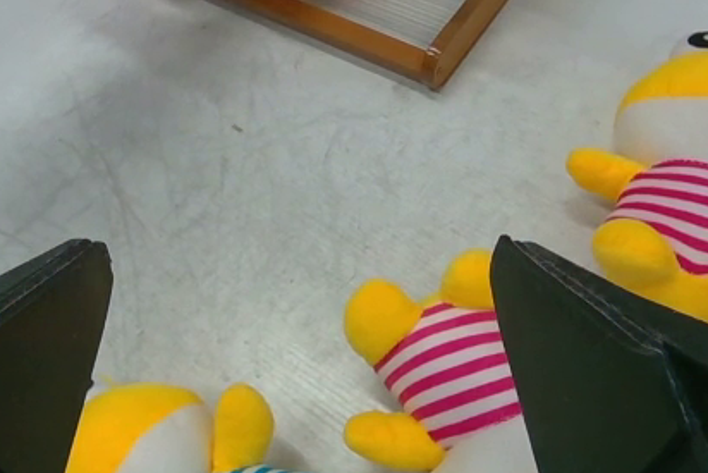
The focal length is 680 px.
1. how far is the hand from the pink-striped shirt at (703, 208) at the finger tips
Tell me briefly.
It's 291 mm.
